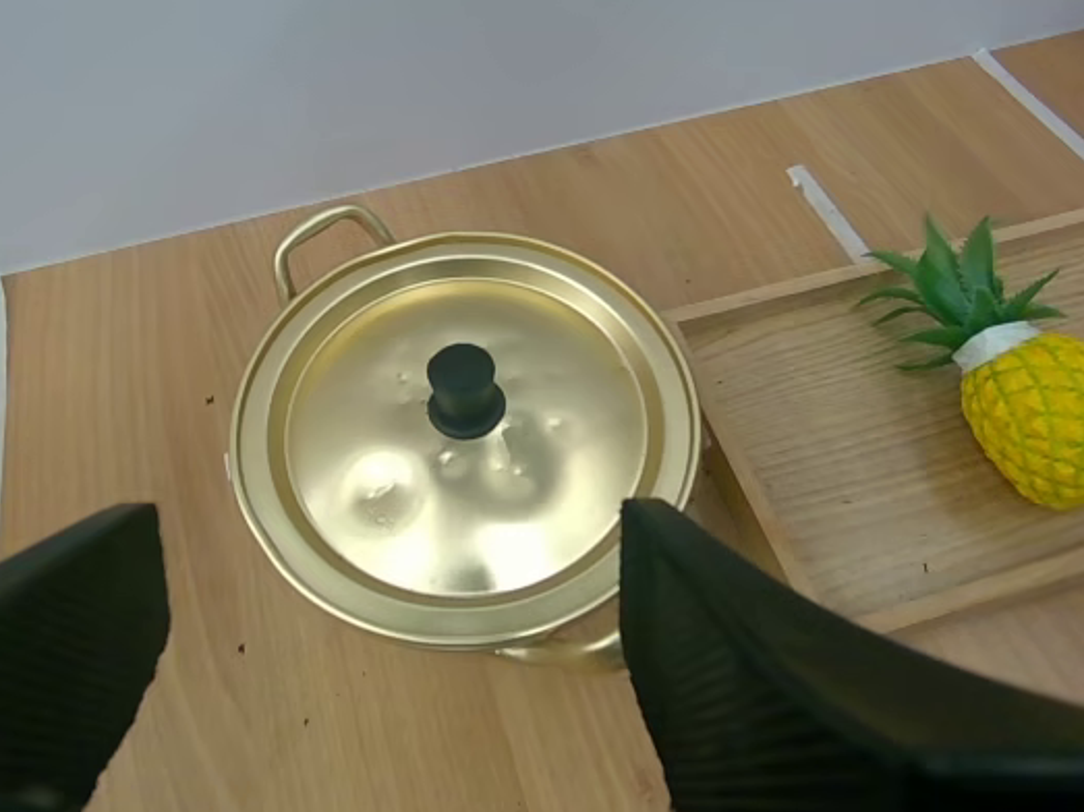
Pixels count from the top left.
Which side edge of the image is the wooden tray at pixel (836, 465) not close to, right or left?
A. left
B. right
A. left
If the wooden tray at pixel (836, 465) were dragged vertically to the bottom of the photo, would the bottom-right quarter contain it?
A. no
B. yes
B. yes
